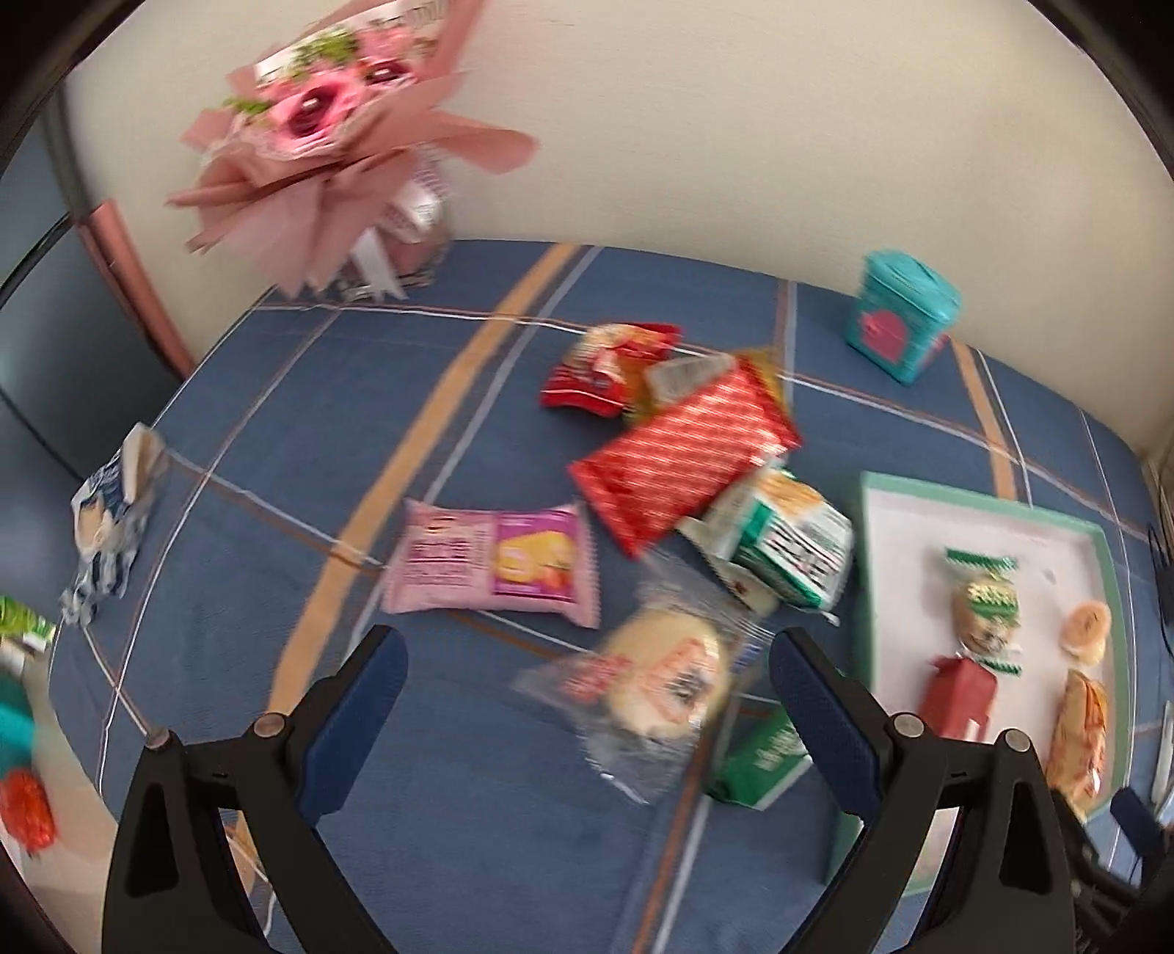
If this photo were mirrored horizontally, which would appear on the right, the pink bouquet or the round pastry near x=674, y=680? the pink bouquet
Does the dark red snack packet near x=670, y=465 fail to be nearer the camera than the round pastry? yes
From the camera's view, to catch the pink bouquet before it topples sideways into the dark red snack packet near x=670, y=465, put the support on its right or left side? right
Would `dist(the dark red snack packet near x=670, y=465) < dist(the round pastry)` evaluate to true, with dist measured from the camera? no
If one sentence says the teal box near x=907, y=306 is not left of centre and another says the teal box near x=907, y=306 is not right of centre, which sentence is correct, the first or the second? the first
